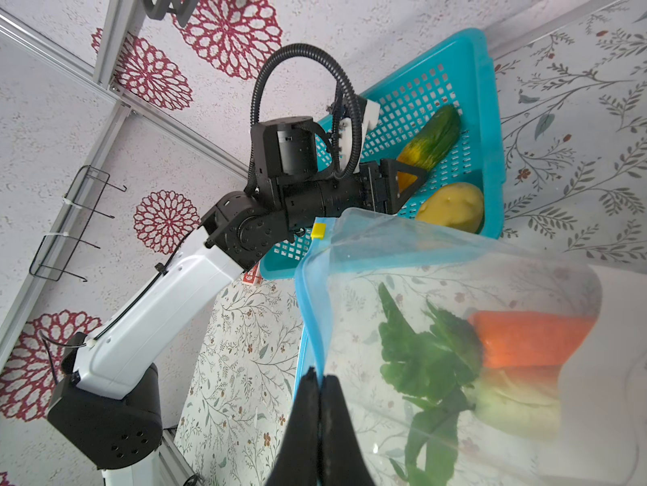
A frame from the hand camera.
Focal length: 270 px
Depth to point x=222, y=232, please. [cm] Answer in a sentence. The camera is separated from point x=222, y=232 by 27.5 centimeters.
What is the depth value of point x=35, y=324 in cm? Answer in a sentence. The depth of point x=35, y=324 is 57.2 centimeters.
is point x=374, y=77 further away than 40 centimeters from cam yes
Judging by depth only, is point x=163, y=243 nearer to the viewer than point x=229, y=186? yes
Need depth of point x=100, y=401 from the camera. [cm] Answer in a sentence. Point x=100, y=401 has a depth from the camera of 26.1 centimeters.
